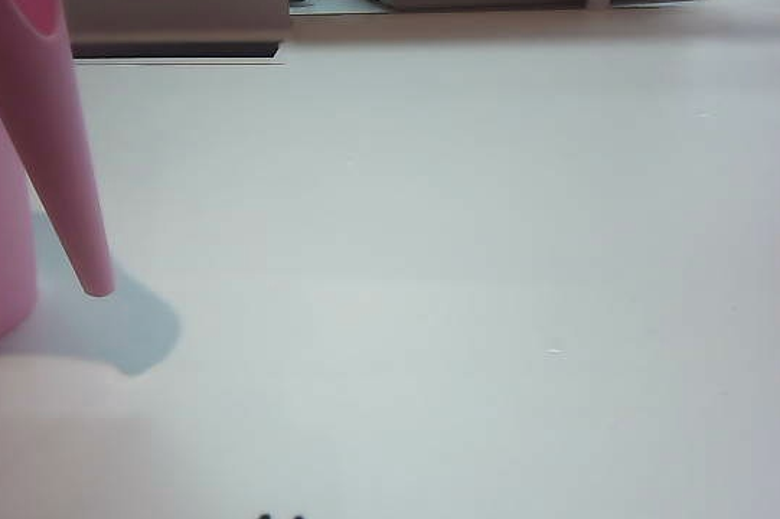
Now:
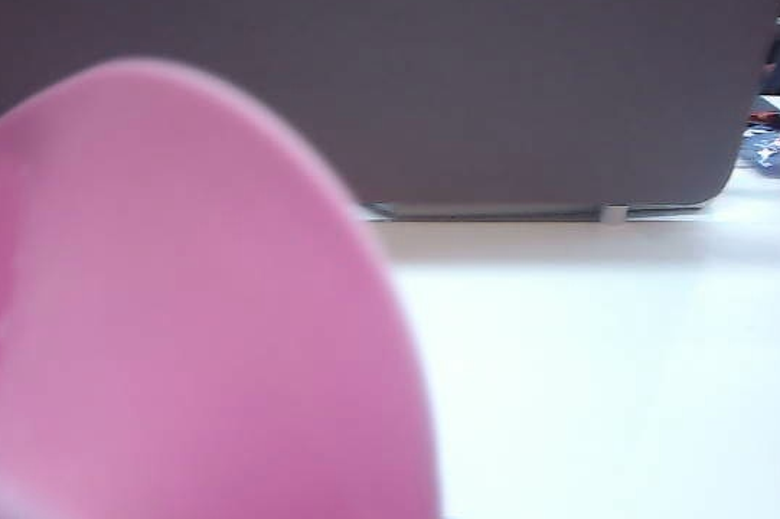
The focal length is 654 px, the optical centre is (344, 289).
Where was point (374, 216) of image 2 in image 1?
[374, 10]
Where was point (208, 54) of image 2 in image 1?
out of view
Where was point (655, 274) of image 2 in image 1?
[608, 49]
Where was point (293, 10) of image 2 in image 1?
out of view
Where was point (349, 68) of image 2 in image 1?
out of view
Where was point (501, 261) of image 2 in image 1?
[471, 42]
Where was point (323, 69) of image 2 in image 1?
out of view
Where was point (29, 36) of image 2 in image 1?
out of view
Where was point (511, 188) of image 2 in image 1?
out of view
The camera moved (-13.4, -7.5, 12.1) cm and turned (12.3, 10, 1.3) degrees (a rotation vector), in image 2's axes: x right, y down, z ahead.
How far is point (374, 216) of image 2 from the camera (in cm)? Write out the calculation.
Same point in image 1: (374, 10)
Lens distortion: small
Without the rotation = (374, 10) rotated by (-12.3, -10, -1.3) degrees = (256, 164)
Parallax in x = 256 - 374 = -118 px
Pixels from centre = 256 - 344 = -88 px
Depth = (focal length · move right - pixels from centre · move ahead) / parallax = (654 · (-13.4) - (-88) · 12.1) / (-118) = (-8763.6 - (-1064.8)) / (-118) = -7698.8 / (-118) = 65.2 cm
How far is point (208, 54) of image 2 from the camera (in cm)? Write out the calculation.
Same point in image 1: out of view, so can't triangulate
Depth ≈ 54.1 cm
